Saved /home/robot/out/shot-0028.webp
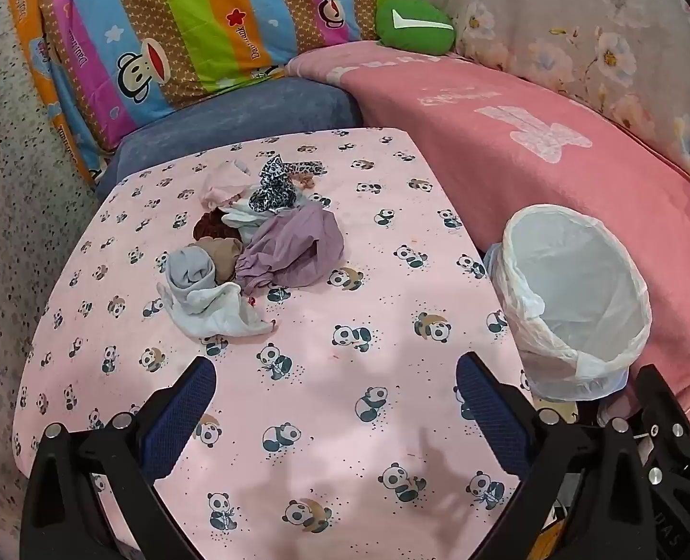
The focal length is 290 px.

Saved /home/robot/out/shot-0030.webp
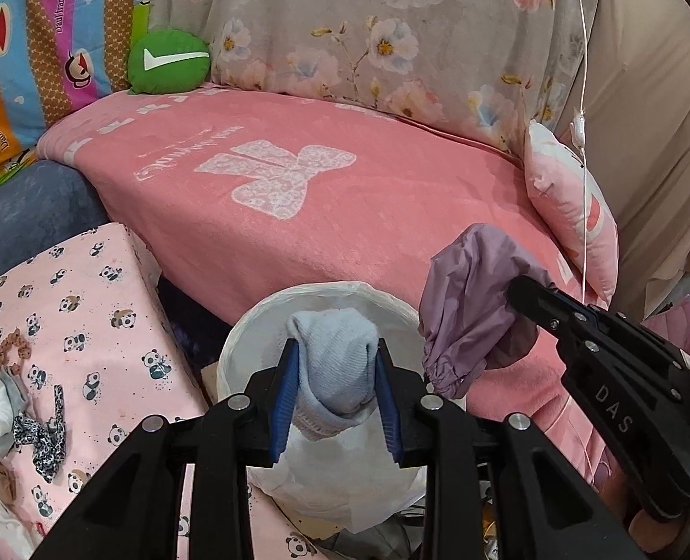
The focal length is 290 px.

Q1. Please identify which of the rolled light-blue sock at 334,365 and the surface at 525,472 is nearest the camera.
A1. the surface at 525,472

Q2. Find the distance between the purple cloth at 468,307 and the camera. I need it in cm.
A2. 16.4 centimetres

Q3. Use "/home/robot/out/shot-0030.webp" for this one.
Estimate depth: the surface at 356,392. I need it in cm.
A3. 11.4 centimetres

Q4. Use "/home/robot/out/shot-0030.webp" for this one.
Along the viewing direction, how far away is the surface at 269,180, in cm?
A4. 42.4 centimetres

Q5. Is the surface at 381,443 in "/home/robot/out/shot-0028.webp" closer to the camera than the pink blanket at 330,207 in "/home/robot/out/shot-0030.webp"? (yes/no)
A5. yes

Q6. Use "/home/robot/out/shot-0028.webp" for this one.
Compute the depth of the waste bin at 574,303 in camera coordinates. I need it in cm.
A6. 38.5 centimetres

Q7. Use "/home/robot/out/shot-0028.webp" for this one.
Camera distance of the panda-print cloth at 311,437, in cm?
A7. 20.8 centimetres

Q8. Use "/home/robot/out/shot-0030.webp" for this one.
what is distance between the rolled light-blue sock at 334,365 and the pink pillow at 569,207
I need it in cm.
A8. 56.3 centimetres

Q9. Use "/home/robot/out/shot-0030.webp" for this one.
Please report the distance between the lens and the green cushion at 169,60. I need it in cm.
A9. 70.8 centimetres

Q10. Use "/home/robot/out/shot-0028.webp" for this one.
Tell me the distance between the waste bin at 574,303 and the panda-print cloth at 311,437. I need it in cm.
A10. 45.7 centimetres

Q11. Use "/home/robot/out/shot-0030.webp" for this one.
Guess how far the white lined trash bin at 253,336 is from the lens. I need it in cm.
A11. 29.7 centimetres

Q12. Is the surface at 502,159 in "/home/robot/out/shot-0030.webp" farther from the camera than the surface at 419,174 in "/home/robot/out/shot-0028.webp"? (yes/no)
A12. yes

